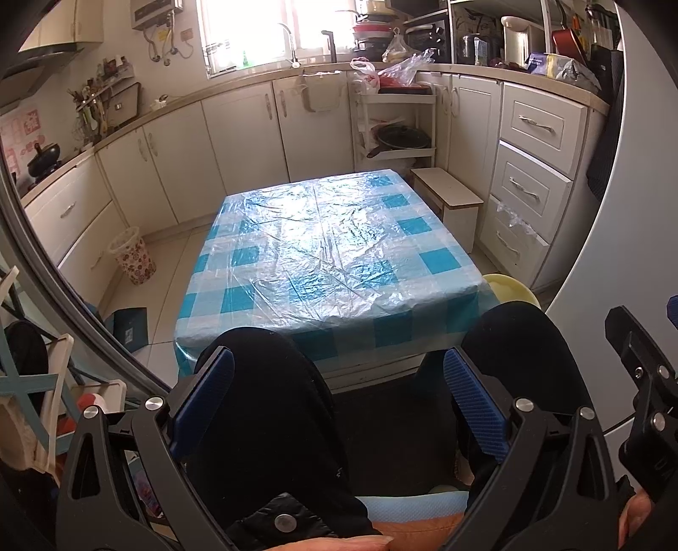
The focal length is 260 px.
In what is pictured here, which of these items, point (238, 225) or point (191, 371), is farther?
point (238, 225)

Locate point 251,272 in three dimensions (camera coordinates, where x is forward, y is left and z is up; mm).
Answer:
(434, 148, 7)

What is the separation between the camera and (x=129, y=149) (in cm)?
95.6

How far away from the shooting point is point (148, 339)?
2.815 ft

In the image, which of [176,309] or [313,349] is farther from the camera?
[176,309]

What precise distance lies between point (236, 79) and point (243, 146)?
0.690 meters

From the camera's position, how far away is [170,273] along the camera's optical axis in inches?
45.38

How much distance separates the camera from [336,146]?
4.122ft

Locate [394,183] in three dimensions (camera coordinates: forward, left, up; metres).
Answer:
(0.637, -0.148, 0.240)

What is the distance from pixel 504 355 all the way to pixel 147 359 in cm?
110.8

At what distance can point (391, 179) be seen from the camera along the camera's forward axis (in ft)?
2.154

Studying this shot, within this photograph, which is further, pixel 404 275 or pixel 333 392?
pixel 333 392

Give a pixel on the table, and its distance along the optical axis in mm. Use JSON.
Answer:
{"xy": [334, 249], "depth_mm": 458}

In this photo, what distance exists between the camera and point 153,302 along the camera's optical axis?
1.010 metres

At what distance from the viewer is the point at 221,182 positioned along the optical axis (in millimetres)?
1270

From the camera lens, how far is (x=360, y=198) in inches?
23.36

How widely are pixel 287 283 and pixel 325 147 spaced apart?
108.9 cm

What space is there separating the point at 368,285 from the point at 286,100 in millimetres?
1124
